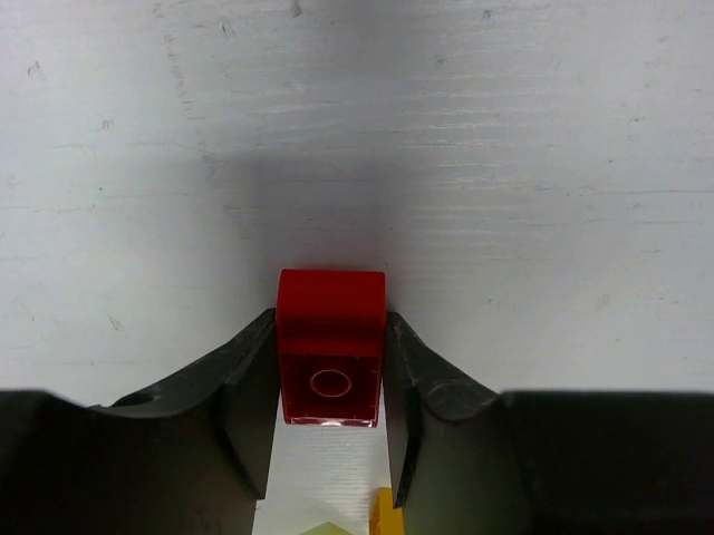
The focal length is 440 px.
What is the distance between the camera and pixel (180, 302)? A rough figure will do. Tell me briefly.

Roughly 15 centimeters from the viewpoint.

Now find how far pixel (560, 517) is from pixel (623, 208). A rough figure will do. Tell me briefly.

Roughly 12 centimeters in a straight line.

Pixel (560, 517) — depth? A rough figure will do. Tell me briefly.

Looks like 3 centimeters.

How far away does pixel (623, 208) sit from the point where this was shot? A rough figure will do. Tell me briefly.

Pixel (623, 208) sits about 12 centimeters away.

Pixel (591, 258) — depth? A rough figure will do. Tell me briefly.

Depth: 13 centimeters.

what is distance of pixel (538, 21) to the camera
A rough figure will do. Tell me briefly.

10 centimeters from the camera.

